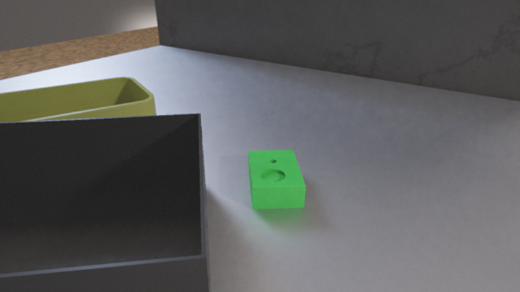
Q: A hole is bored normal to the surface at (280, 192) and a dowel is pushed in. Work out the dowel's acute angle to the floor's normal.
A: Approximately 90 degrees
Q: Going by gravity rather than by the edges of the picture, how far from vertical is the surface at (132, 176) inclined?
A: Approximately 0 degrees
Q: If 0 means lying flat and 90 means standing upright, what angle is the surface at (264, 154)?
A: Approximately 0 degrees
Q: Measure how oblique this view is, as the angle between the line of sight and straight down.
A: Approximately 64 degrees
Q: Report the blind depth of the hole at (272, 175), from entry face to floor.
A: Approximately 0.4cm
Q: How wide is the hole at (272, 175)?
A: Approximately 2.6cm
